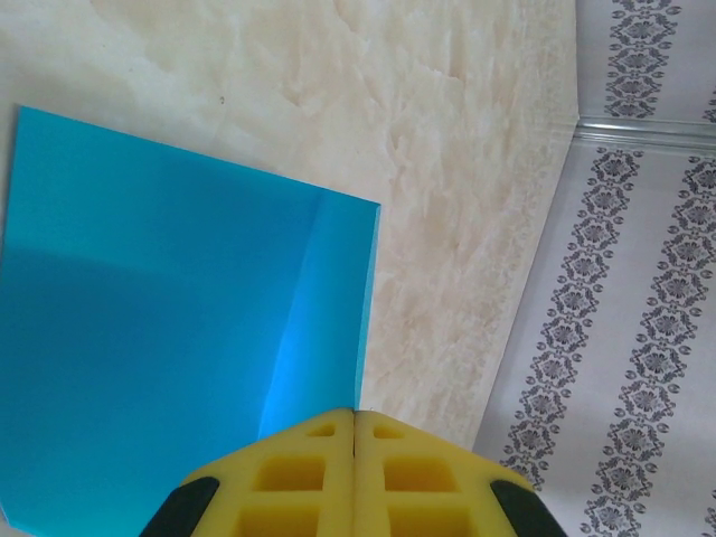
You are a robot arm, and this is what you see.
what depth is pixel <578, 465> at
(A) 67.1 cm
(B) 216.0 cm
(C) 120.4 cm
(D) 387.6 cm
A
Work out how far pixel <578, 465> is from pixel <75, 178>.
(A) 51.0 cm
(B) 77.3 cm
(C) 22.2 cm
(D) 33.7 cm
B
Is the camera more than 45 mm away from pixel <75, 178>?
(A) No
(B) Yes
B
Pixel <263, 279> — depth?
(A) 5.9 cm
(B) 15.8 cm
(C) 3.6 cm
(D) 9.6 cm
B
